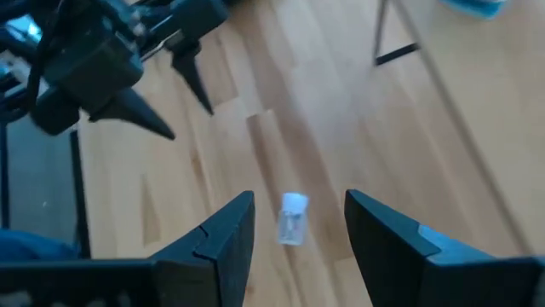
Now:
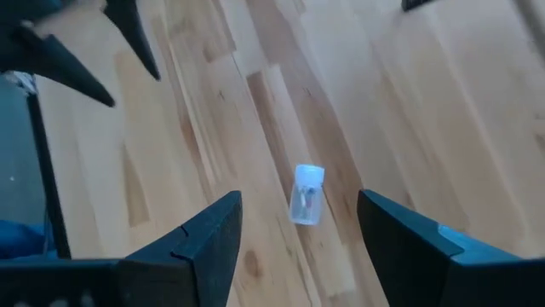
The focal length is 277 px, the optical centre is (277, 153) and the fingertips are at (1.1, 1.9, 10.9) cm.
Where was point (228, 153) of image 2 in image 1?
[229, 182]
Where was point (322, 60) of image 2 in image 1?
[308, 105]
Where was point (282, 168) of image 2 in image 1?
[273, 196]
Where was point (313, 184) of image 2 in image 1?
[298, 209]
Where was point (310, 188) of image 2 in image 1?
[296, 214]
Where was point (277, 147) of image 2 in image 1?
[269, 179]
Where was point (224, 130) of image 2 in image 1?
[226, 162]
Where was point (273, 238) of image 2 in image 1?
[264, 258]
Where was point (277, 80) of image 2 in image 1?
[271, 122]
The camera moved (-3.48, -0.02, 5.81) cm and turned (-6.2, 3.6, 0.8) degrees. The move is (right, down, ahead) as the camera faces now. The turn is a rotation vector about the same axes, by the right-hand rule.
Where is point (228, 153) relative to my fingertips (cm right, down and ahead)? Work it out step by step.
In image 1: (229, 182)
Lens distortion: small
Corrected for the turn = (229, 182) rotated by (6.2, -3.6, -0.8) degrees = (211, 153)
Parallax in x = 211 − 228 = -17 px
Pixels from centre = 211 − 277 = -66 px
Depth = (focal length × move right − pixels from centre × move ahead) / parallax = (277 × (-3.48) − (-66) × 5.81) / (-17) = (-963.96 − (-383.46)) / (-17) = -580.5 / (-17) = 34.1 cm
Right of the camera = (x − centre x) × depth / focal length = (228 − 277) × 34.1 / 277 = -6.0 cm
Down from the camera = (y − centre y) × depth / focal length = (153 − 153) × 34.1 / 277 = 0.0 cm
Offset = (right, down, depth) − fingertips = (-6.0, 0.0, 34.1) − (1.1, 1.9, 10.9) = (-7.1, -1.9, 23.2) cm
If I closed now, would that point be between the fingertips? no
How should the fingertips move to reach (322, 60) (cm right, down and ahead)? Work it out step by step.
In image 1: (308, 105)
Lens distortion: small
Corrected for the turn = (308, 105) rotated by (6.2, -3.6, -0.8) degrees = (290, 73)
Parallax in x = 290 − 322 = -32 px
Pixels from centre = 290 − 277 = 13 px
Depth = (focal length × move right − pixels from centre × move ahead) / parallax = (277 × (-3.48) − 13 × 5.81) / (-32) = (-963.96 − 75.53) / (-32) = -1039.49 / (-32) = 32.5 cm
Right of the camera ≈ 5.3 cm
Down from the camera ≈ -11.1 cm
Offset = (right, down, depth) − fingertips = (5.3, -11.1, 32.5) − (1.1, 1.9, 10.9) = (4.2, -13.0, 21.6) cm
If I closed now, would that point be between the fingertips? no
